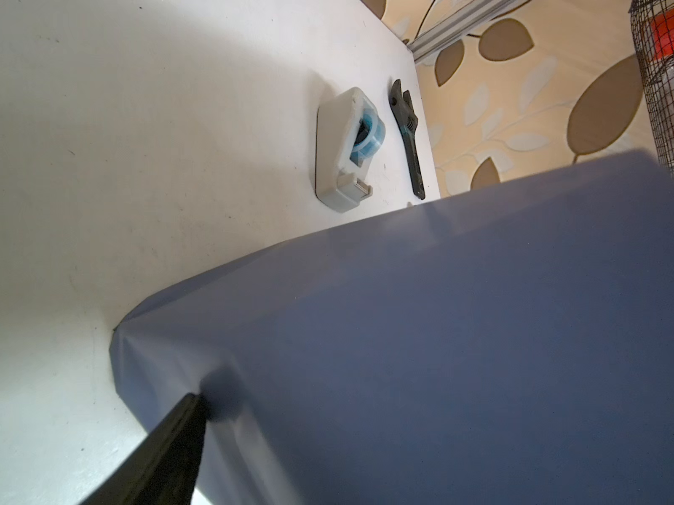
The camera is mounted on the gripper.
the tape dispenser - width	0.066 m
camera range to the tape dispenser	0.291 m
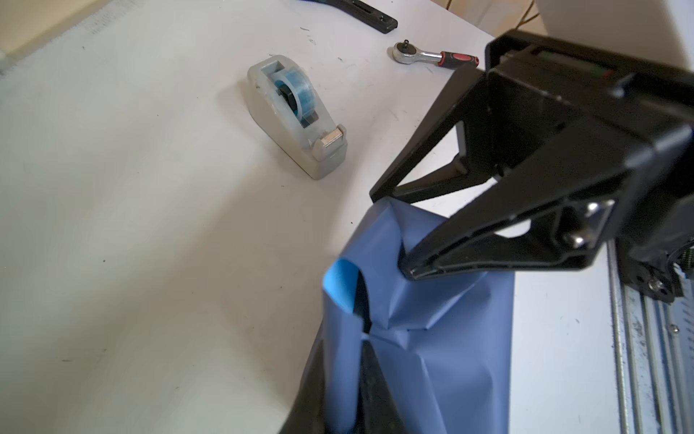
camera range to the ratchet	0.372 m
